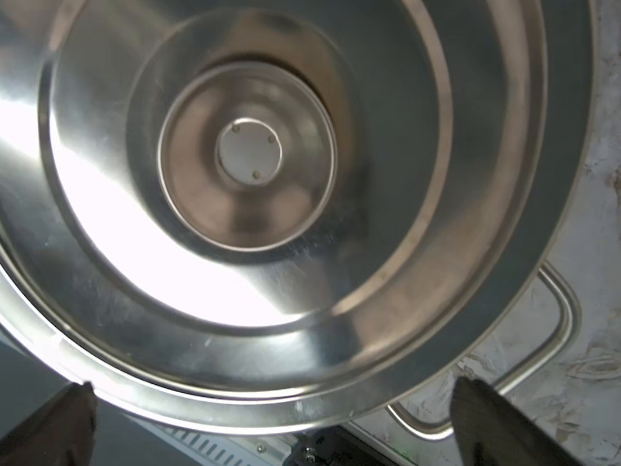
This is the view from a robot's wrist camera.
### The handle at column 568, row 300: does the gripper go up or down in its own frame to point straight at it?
For pointing at the handle at column 568, row 300, the required vertical shift in gripper coordinates is down.

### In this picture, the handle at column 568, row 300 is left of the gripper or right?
My answer: right.

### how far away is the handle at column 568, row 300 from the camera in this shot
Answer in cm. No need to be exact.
The camera is 16 cm from the handle at column 568, row 300.

